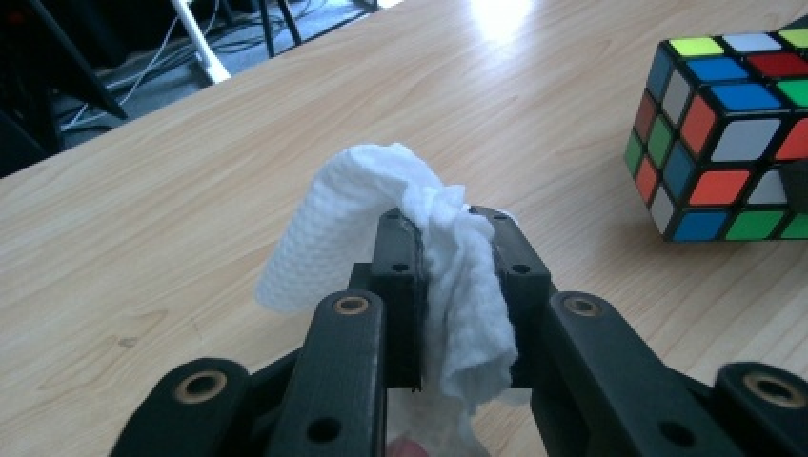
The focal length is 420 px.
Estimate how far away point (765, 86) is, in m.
0.13
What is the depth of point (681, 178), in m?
0.14
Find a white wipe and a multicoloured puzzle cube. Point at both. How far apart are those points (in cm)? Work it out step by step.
White wipe: pixel (374, 178), depth ~ 11.3 cm
Multicoloured puzzle cube: pixel (719, 132), depth ~ 12.3 cm
Offset across the image ~ 10.4 cm
Depth offset = 12.3 - 11.3 = 1.0 cm
Distance = sqrt(offset across the image**2 + depth offset**2) = sqrt(10.4**2 + 1.0**2) = 10.4 cm
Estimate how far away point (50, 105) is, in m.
1.40
